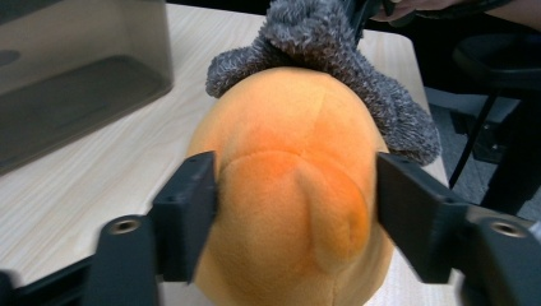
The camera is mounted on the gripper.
Question: Tell me how far into the scene point [186, 259] sits, measured from the camera. (in millimeters) A rough figure will do.
Answer: 68 mm

Question: Along the viewing direction, how far away is point [428, 65], in millimeters? A rough figure will do.
Answer: 1141 mm

Question: Out of point [454, 129] and the plush located at [287, 128], which one is the farther away?
Answer: point [454, 129]

Question: i need the depth for point [527, 196]
(in millimeters) A rough figure will do.
Answer: 436 mm

Question: Is distance camera to point [151, 216] smaller than 200 mm? (Y/N)
Answer: Y

Question: What depth would a depth sensor at the camera report for point [47, 144], in millimeters? A rough figure will do.
Answer: 237 mm

Question: Where along the depth axis is point [411, 211], counting from the camera, in millimeters? A rough figure will do.
Answer: 77 mm

